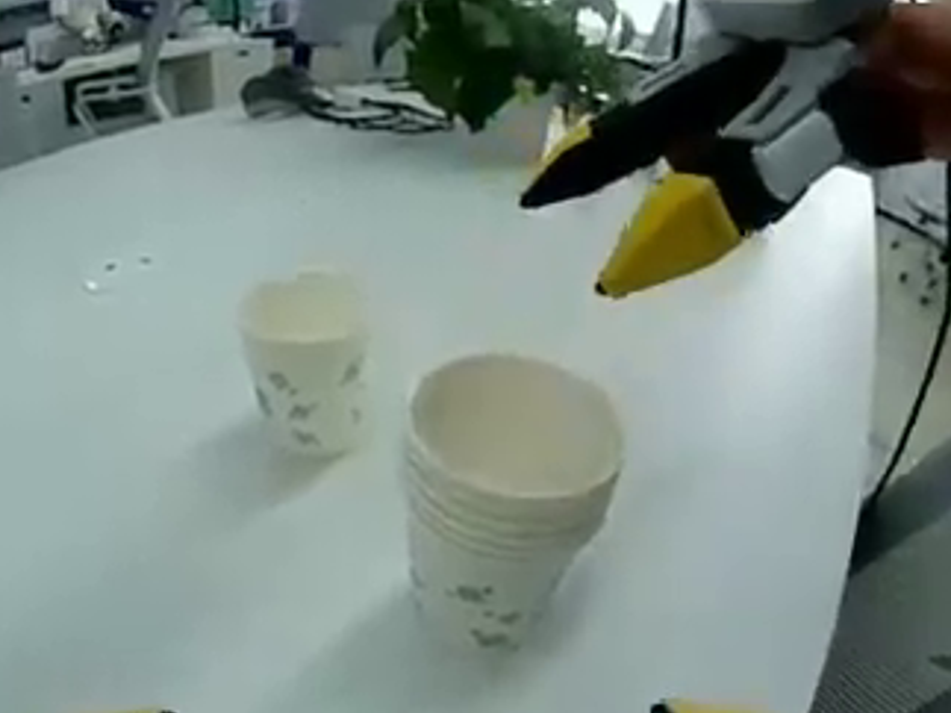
[request] Suppose the cup is centered in the frame; which way should the camera turn to center the potted plant instead, left or right?
A: left B: right
[reply] B
[request] If you guide a person sharing the camera's view toward the cup by clock directions, with 12 straight ahead, is it closer to 3 o'clock or 9 o'clock?
A: 9 o'clock B: 3 o'clock
[reply] A
